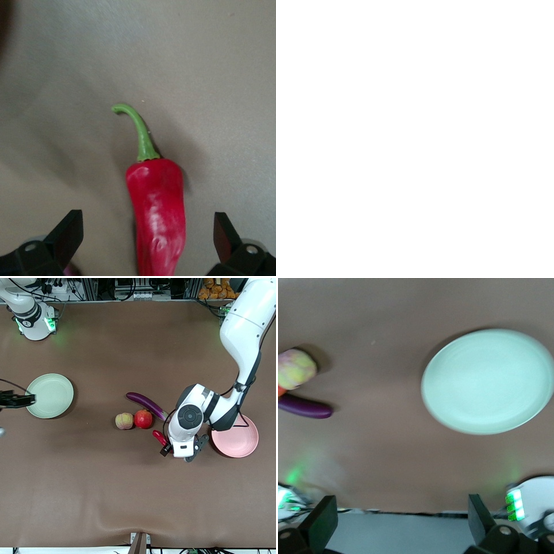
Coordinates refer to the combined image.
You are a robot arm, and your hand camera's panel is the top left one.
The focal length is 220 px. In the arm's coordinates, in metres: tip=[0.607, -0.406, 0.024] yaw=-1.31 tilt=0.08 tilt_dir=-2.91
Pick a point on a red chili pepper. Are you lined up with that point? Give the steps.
Red chili pepper: at (156, 218)
Where the gripper would land: (148, 224)
Error right in the picture ≈ 0.006 m
Error up in the picture ≈ 0.008 m
Picture right, in the arm's axes = (cos(yaw), sin(yaw)) = (cos(-1.31), sin(-1.31)) = (0.258, -0.966)
Picture up, in the arm's axes = (-sin(yaw), cos(yaw)) = (0.966, 0.258)
Move = error right × picture right + error up × picture up = 0.006 × (0.258, -0.966) + 0.008 × (0.966, 0.258) = (0.009, -0.004) m
New position = tip + move = (0.607, -0.406) + (0.009, -0.004) = (0.616, -0.410) m
Distance to move = √(0.009² + (-0.004)²) = 0.010 m
Lined up (within 0.02 m)? 0.010 < 0.02, so yes
